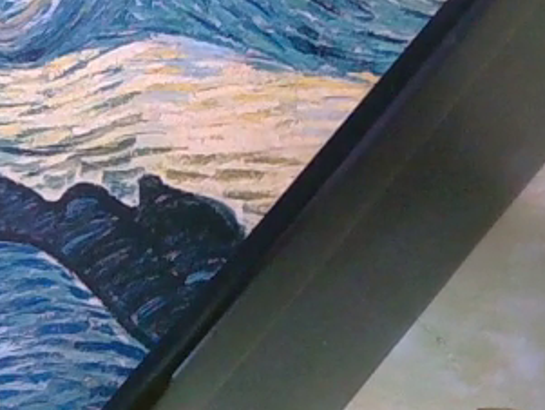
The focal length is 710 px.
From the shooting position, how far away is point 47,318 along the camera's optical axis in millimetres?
104

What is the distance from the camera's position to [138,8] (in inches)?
4.59

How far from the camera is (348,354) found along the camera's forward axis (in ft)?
0.473

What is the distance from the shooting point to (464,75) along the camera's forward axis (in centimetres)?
10.3

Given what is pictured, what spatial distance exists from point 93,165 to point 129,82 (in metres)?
0.014

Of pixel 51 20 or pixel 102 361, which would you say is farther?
pixel 51 20

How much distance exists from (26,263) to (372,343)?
0.247ft

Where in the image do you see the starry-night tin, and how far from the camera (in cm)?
[104,8], 12.0 cm

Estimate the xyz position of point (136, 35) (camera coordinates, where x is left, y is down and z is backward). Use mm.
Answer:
(22, -28, -115)

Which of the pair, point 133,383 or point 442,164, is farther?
point 442,164

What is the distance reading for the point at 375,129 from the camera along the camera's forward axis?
0.315 feet

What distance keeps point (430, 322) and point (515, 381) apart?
23 mm

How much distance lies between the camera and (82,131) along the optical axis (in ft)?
0.371

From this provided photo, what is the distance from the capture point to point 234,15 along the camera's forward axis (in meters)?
0.109

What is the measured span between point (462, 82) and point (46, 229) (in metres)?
0.067

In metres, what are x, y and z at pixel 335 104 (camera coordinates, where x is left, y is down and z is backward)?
(-0.009, -0.014, -0.099)

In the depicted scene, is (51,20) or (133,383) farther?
(51,20)

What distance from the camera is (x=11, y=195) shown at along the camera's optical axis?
114mm
